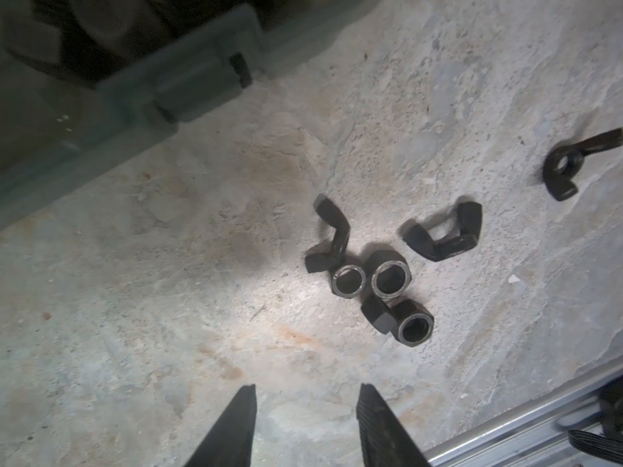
| the spot at pixel (252, 336) depth | 5.6 inches. |
| the spot at pixel (161, 318) depth (from camera) | 5.3 inches. |
| the spot at pixel (548, 424) camera distance | 7.6 inches. |
| the spot at pixel (13, 331) camera depth | 5.0 inches. |
